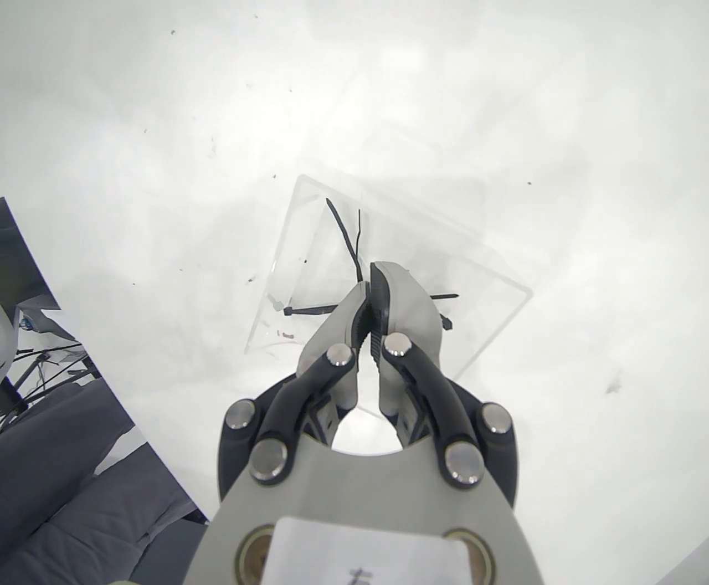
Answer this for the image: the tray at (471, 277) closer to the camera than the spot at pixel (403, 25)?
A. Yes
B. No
B
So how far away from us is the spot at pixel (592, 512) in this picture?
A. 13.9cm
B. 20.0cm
B
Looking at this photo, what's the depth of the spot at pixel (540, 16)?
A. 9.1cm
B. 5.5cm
A
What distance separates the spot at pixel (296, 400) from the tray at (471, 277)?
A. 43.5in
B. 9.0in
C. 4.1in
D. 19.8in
C
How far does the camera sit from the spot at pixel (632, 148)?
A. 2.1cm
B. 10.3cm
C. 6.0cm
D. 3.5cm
B
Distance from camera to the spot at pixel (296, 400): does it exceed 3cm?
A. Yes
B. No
A
